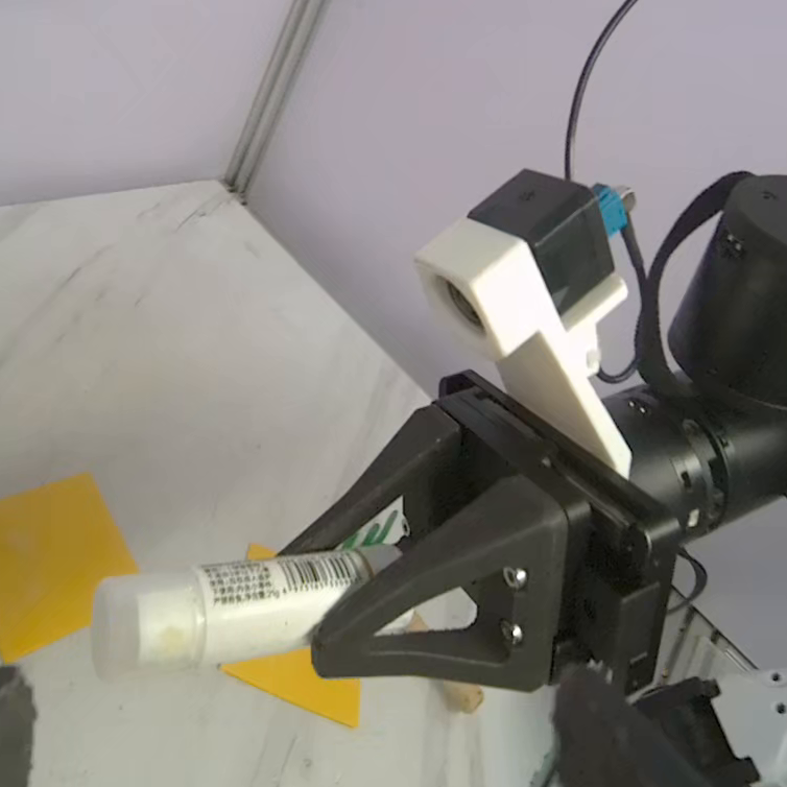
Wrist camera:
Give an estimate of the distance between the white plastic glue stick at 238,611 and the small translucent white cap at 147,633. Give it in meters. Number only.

0.025

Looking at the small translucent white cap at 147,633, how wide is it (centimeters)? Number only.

3.0

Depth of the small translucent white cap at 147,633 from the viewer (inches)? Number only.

7.3

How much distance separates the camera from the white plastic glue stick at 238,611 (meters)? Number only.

0.195

